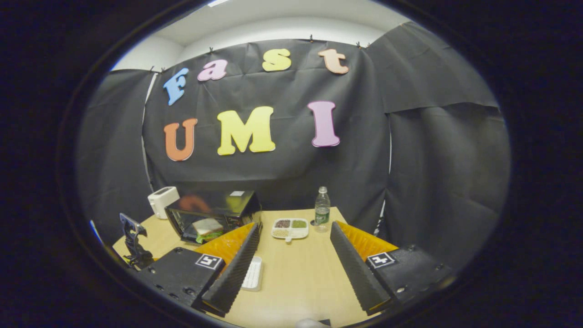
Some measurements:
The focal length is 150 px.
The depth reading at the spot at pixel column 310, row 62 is 696 millimetres.
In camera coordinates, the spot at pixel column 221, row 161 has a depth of 796 millimetres.
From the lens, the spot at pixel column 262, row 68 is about 701 millimetres away.
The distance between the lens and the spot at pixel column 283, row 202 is 830 millimetres.
